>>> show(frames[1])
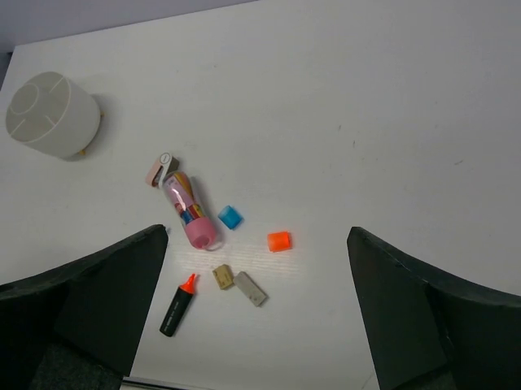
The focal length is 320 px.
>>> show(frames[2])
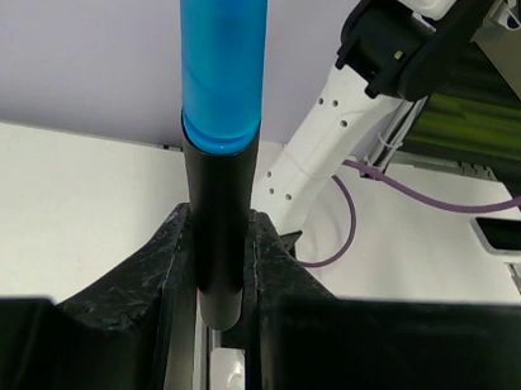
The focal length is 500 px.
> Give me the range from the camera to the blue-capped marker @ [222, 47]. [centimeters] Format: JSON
{"result_cm": 8.4}
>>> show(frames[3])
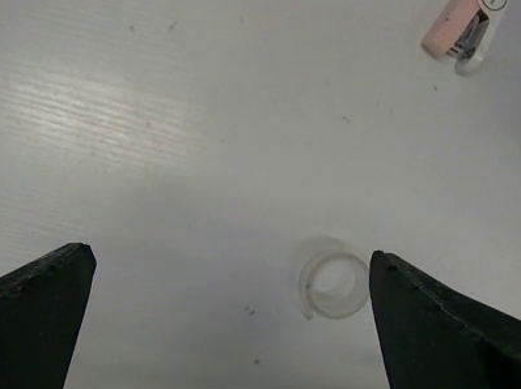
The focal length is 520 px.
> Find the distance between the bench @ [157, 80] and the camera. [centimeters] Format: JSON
{"result_cm": 36.1}
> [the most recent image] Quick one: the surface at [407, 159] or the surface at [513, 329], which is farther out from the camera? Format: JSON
{"result": "surface at [407, 159]"}
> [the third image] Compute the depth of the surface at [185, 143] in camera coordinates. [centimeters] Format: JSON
{"result_cm": 36.7}
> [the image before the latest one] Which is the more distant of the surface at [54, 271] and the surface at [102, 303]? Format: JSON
{"result": "surface at [54, 271]"}
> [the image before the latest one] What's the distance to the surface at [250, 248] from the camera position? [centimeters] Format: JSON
{"result_cm": 11.1}
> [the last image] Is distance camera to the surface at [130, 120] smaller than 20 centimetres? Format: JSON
{"result": false}
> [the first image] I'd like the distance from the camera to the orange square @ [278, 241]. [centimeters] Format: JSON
{"result_cm": 47.4}
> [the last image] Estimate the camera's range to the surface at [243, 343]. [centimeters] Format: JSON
{"result_cm": 38.3}
